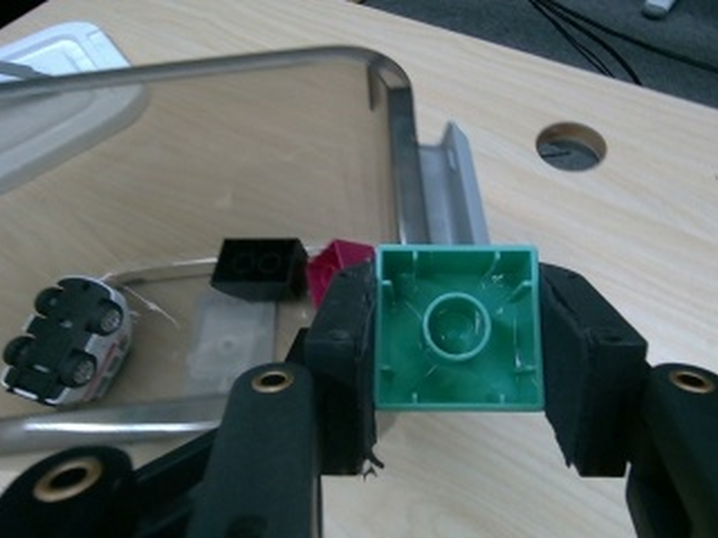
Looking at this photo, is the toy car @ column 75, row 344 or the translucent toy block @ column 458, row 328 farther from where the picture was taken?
toy car
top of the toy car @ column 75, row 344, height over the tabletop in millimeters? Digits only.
45
